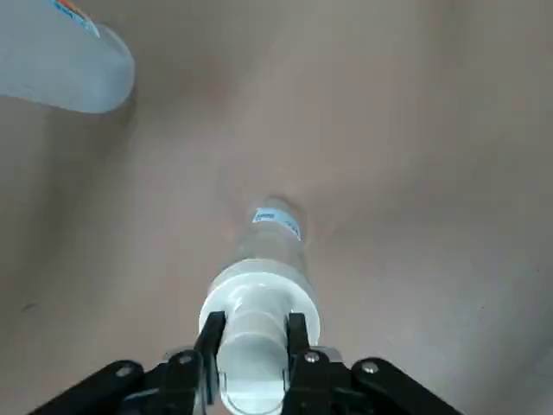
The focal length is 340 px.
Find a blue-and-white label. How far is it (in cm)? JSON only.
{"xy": [265, 213], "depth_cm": 30.8}
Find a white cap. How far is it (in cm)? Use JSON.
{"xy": [257, 291], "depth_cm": 15.3}
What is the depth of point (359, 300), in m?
0.405
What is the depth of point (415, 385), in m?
0.093
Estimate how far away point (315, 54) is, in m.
0.353
